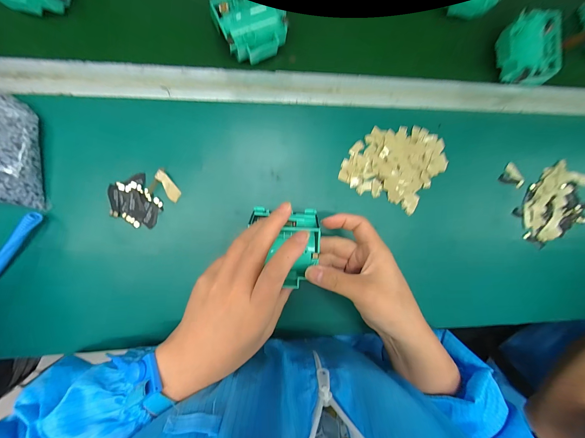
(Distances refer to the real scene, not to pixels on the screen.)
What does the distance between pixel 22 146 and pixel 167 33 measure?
0.392 meters

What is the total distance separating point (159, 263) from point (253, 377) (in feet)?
0.564

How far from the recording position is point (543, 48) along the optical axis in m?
0.336

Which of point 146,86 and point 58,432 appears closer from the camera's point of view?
point 58,432

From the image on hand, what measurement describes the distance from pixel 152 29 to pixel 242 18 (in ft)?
1.113

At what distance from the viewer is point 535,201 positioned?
0.368 metres

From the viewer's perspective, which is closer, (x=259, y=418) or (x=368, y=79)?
(x=259, y=418)

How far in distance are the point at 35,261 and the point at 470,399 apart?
488mm

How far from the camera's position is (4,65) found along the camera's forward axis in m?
0.294

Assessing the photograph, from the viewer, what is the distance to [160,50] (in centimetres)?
53.6

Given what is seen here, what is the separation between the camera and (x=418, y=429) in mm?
219

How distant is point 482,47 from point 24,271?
641 millimetres

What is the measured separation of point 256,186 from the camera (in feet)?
1.076

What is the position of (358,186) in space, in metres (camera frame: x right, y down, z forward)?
(0.086, -0.042, 0.345)

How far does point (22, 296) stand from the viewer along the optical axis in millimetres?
304

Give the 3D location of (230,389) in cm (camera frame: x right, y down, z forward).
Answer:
(-5.3, 14.4, 22.2)

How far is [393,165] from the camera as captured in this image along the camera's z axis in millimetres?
341

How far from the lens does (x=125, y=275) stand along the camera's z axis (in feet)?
1.027

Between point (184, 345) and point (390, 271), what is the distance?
199mm

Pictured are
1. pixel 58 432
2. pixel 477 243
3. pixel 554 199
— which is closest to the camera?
pixel 58 432

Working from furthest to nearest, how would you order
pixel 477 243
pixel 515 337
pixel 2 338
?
pixel 515 337 > pixel 477 243 > pixel 2 338

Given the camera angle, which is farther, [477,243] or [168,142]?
[477,243]

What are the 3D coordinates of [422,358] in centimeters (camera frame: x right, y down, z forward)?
(13.4, 14.3, 27.1)
